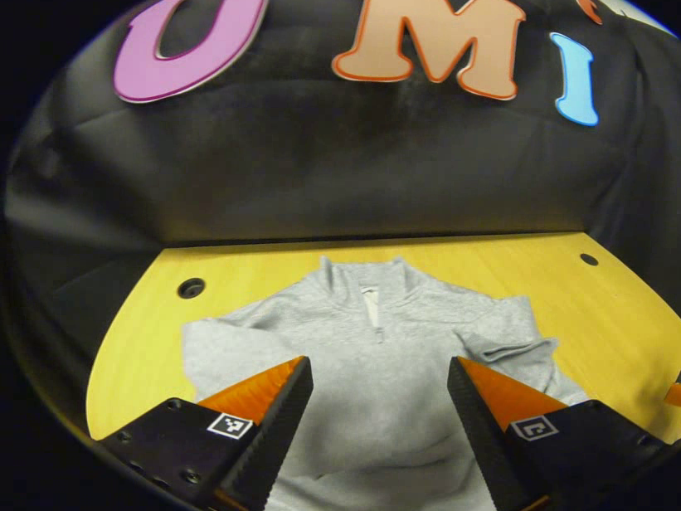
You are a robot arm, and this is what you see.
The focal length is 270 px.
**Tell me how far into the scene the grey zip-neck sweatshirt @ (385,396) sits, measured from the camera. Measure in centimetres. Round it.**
21 centimetres

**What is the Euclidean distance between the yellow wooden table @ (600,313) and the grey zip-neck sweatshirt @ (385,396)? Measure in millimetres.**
427 millimetres

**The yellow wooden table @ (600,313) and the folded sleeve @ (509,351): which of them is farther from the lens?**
the yellow wooden table

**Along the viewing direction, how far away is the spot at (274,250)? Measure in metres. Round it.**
0.50 metres

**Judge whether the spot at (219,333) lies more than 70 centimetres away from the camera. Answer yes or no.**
no

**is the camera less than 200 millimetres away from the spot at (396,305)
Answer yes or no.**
no

